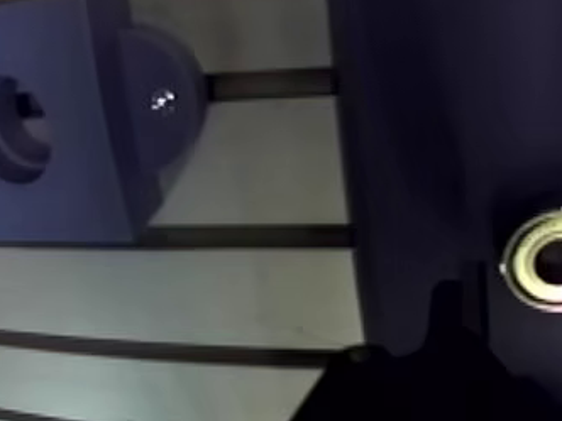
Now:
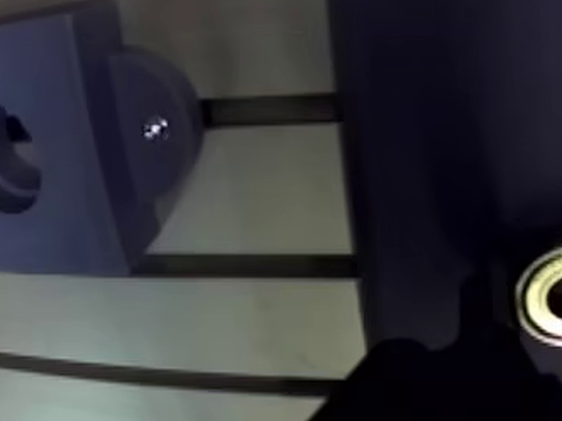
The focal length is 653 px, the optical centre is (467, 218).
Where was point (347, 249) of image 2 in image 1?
[343, 219]
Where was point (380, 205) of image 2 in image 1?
[374, 175]
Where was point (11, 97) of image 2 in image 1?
[24, 70]
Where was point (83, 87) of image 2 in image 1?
[94, 59]
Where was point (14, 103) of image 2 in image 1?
[27, 76]
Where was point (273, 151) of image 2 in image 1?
[273, 124]
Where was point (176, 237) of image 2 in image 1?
[179, 208]
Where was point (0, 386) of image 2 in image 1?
[1, 364]
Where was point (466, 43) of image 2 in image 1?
[457, 19]
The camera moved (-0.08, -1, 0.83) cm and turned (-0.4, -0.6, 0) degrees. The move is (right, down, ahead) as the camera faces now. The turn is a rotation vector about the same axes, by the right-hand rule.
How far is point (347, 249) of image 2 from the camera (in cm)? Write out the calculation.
In image 1: (343, 219)
Lens distortion: small
Corrected for the turn = (343, 219) rotated by (0.4, 0.6, 0) degrees = (350, 214)
Parallax in y = 214 - 249 = -35 px
Pixels from centre = 214 - 218 = -4 px
Depth = (focal length * move down - pixels from centre * move ahead) / parallax = (653 * (-1) - (-4) * 0.83) / (-35) = (-653 - (-3.32)) / (-35) = -649.68 / (-35) = 18.6 cm
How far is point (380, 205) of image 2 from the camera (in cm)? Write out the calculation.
In image 1: (374, 175)
Lens distortion: small
Corrected for the turn = (374, 175) rotated by (0.4, 0.6, 0) degrees = (381, 170)
Parallax in y = 170 - 205 = -35 px
Pixels from centre = 170 - 218 = -48 px
Depth = (focal length * move down - pixels from centre * move ahead) / parallax = (653 * (-1) - (-48) * 0.83) / (-35) = (-653 - (-39.84)) / (-35) = -613.16 / (-35) = 17.5 cm
